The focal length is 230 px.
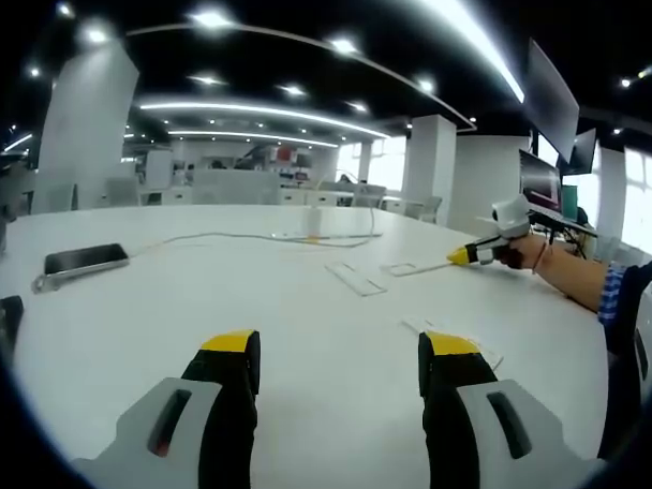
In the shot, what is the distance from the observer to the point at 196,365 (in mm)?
73

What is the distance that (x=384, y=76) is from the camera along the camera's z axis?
295.9 cm

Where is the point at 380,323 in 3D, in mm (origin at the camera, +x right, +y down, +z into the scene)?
(53, 78, 212)

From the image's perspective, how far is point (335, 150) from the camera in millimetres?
5768

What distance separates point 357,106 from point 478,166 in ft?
9.770

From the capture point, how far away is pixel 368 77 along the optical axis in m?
3.088

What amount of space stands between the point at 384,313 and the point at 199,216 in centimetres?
74.8

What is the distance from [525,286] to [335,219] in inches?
26.40

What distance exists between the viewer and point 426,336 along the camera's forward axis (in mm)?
95

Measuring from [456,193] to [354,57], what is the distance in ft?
12.074

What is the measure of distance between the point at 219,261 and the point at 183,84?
15.321 ft

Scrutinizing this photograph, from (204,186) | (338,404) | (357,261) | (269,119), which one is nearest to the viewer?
(338,404)

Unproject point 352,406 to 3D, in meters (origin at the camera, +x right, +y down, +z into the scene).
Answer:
(0.015, 0.100, 0.115)

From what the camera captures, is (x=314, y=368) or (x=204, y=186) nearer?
(x=314, y=368)

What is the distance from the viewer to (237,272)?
0.989ft

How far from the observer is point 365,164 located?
594.5 cm

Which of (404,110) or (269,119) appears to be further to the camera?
(269,119)

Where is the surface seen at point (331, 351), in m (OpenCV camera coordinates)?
(0.004, 0.085, 0.168)

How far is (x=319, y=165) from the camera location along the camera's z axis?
5737 mm

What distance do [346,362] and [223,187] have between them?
1127mm

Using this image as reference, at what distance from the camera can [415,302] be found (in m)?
0.253

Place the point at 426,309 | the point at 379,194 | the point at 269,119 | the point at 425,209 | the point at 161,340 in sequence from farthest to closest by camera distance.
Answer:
1. the point at 269,119
2. the point at 425,209
3. the point at 379,194
4. the point at 426,309
5. the point at 161,340

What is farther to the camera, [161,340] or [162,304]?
[162,304]
